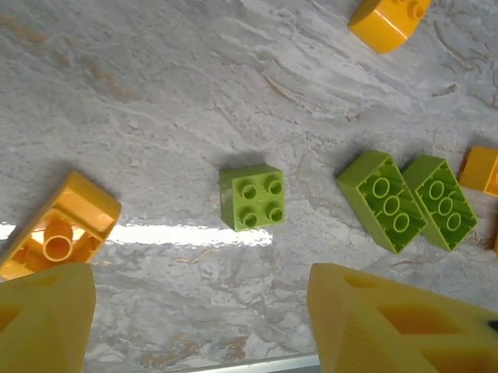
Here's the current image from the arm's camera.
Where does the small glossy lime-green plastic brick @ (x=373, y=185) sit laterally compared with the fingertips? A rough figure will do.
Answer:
Right by 11 centimetres
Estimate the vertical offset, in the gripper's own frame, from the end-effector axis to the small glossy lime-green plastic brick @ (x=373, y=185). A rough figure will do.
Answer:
Down by 5 centimetres
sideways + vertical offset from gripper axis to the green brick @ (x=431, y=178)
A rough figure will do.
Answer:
Right by 16 centimetres and down by 6 centimetres
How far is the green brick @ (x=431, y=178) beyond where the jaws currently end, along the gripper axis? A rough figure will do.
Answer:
About 15 centimetres
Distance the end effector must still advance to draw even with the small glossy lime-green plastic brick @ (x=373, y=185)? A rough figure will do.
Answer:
About 13 centimetres
